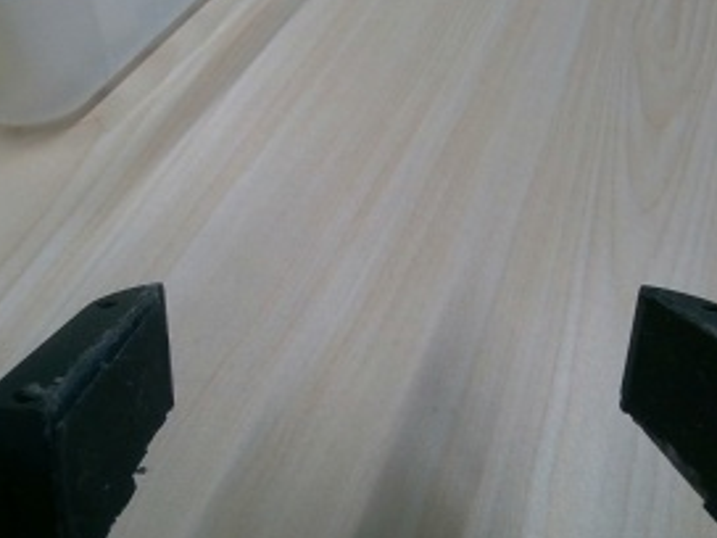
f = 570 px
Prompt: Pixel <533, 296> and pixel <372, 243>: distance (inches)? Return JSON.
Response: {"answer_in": 2}

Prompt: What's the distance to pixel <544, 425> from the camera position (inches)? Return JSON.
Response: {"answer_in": 6}

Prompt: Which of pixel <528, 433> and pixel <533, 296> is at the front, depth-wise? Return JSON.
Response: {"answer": "pixel <528, 433>"}

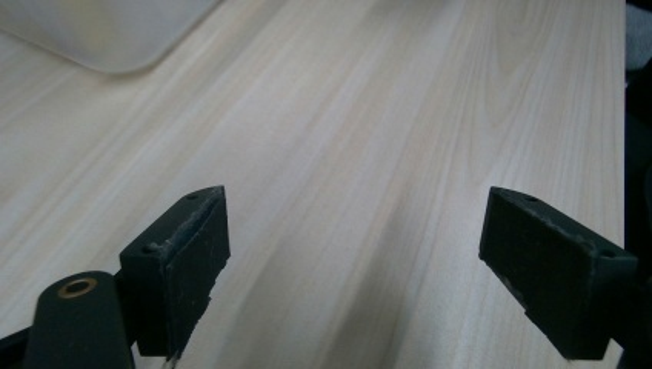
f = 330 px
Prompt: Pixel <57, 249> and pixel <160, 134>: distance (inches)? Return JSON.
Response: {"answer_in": 2}

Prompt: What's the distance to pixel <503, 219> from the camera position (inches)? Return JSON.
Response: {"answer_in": 3}

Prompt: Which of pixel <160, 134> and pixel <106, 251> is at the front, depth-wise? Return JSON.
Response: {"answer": "pixel <106, 251>"}

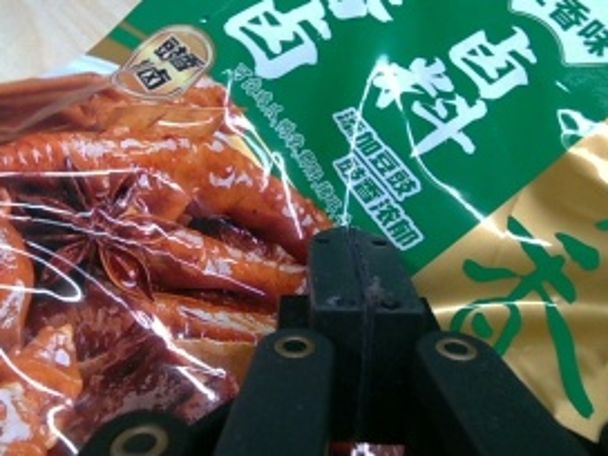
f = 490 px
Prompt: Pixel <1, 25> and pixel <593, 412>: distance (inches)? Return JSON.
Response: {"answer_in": 7}

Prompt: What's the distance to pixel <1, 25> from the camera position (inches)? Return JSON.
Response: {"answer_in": 5}

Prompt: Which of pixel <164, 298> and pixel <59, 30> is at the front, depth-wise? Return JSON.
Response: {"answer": "pixel <164, 298>"}

